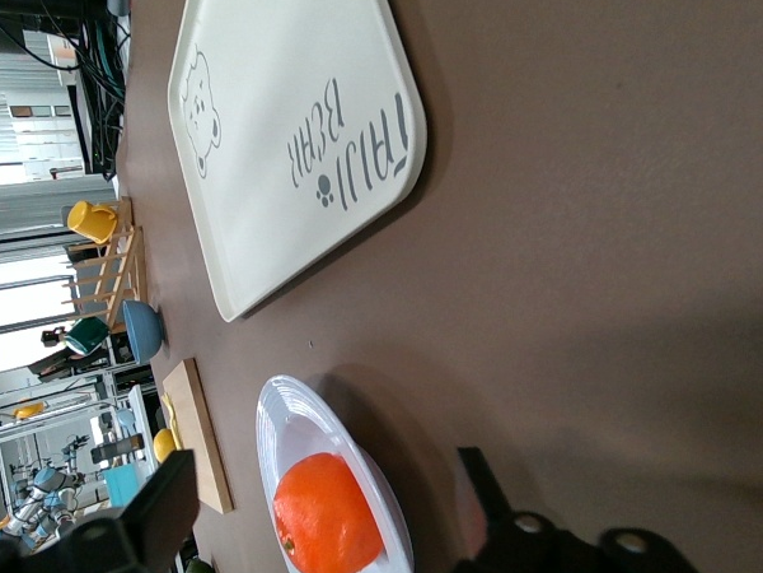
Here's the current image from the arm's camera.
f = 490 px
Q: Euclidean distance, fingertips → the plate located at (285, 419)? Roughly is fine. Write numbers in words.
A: Eight inches
